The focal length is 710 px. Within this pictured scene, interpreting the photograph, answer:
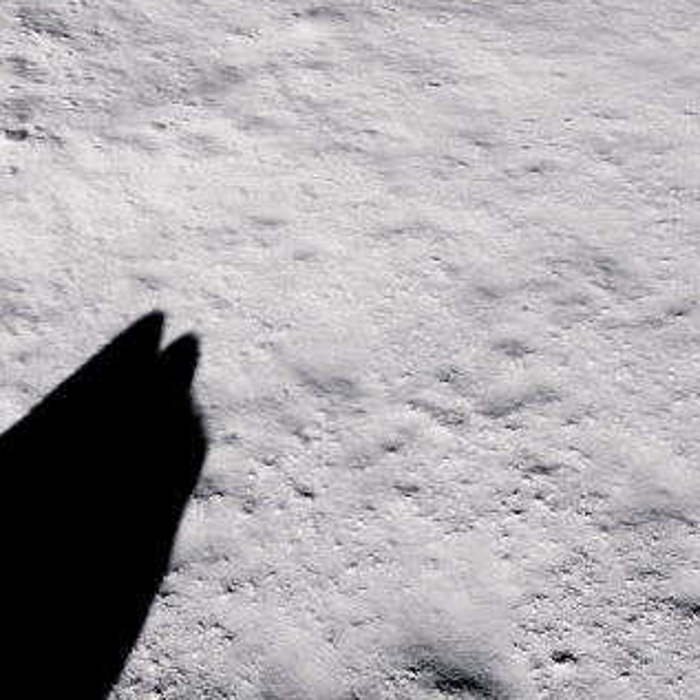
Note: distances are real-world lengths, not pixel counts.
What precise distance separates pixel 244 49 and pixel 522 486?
1239 cm

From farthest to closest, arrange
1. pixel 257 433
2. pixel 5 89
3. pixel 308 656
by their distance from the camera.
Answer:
1. pixel 5 89
2. pixel 257 433
3. pixel 308 656

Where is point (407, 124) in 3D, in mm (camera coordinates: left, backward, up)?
(-1172, -13446, 4328)

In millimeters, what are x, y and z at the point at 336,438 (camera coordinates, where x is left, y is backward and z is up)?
(87, -9007, -1082)

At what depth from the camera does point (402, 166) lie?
1262 cm

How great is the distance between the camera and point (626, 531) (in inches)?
277

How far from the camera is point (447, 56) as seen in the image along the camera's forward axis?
14.8 m

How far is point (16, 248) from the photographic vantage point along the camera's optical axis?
42.7ft

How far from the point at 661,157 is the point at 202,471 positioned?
869 cm

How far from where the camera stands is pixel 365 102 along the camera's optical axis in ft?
46.3

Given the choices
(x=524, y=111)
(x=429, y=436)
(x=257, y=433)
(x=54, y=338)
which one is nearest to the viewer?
(x=429, y=436)

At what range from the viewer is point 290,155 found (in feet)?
44.2

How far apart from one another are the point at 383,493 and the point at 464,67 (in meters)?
9.92

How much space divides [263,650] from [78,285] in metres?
7.04

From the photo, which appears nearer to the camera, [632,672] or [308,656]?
[632,672]

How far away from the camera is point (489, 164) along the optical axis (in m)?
12.1

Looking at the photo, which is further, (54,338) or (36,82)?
(36,82)

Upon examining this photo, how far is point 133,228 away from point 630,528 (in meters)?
9.61

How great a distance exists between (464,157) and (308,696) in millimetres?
8979

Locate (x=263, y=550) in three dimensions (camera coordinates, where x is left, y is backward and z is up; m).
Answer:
(0.86, -8.19, -2.20)

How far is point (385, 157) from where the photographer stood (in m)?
12.9

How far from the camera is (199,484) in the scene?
906cm

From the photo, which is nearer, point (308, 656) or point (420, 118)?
point (308, 656)
